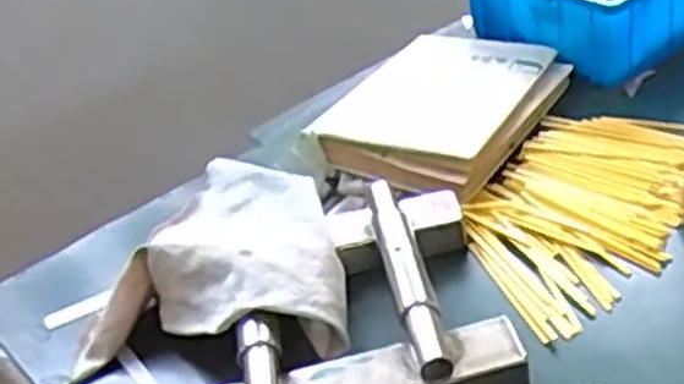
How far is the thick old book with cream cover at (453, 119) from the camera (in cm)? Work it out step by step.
Endpoints: (300, 147), (572, 68)
True span ≈ 23.2 cm
Span in the image = sqrt((572 - 300)^2 + (147 - 68)^2) = 283 px
Focal length ≈ 890 px
Depth = focal length * true span / span in the image = 890 * 23.2 / 283 = 73.0 cm
